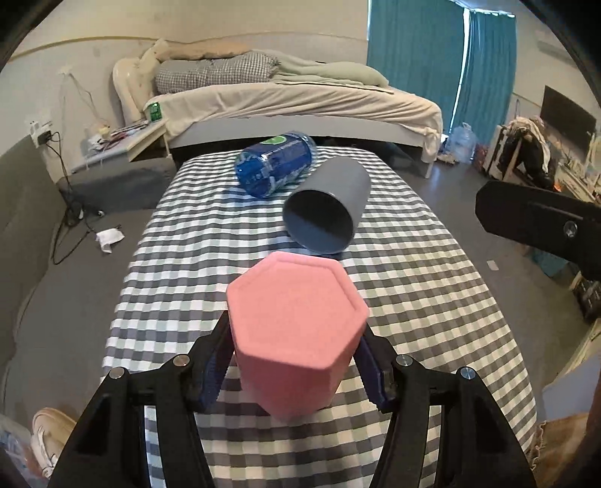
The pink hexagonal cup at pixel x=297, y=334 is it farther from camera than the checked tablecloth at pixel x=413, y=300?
No.
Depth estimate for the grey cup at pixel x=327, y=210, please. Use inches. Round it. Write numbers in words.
Ten inches.
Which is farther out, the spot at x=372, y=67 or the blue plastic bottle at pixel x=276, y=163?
The spot at x=372, y=67.
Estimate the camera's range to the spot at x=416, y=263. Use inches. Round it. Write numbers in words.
Nine inches.
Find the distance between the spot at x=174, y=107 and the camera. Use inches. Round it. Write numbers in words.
Forty-one inches.
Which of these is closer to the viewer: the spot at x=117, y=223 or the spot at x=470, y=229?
The spot at x=117, y=223.
